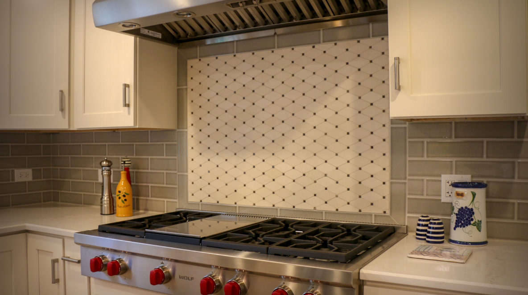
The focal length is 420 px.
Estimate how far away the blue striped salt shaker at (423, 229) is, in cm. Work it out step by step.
Endpoints: (425, 215), (419, 239)
True size ≈ 9.8 cm
Apparent size = √((425 - 419)² + (239 - 215)²) = 25 px
Depth = focal length · true size / apparent size = 420 · 9.8 / 25 = 164.6 cm
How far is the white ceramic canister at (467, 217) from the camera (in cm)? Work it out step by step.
Endpoints: (468, 181), (467, 245)
True size ≈ 23.1 cm
Apparent size = √((468 - 467)² + (245 - 181)²) = 64 px
Depth = focal length · true size / apparent size = 420 · 23.1 / 64 = 151.6 cm
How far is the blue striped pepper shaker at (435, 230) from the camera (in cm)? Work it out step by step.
Endpoints: (435, 218), (435, 243)
True size ≈ 9.7 cm
Apparent size = 243 - 218 = 25 px
Depth = focal length · true size / apparent size = 420 · 9.7 / 25 = 163.0 cm
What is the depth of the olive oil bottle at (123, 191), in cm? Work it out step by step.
Endpoints: (124, 170), (124, 217)
True size ≈ 25.0 cm
Apparent size = 217 - 170 = 47 px
Depth = focal length · true size / apparent size = 420 · 25.0 / 47 = 223.4 cm
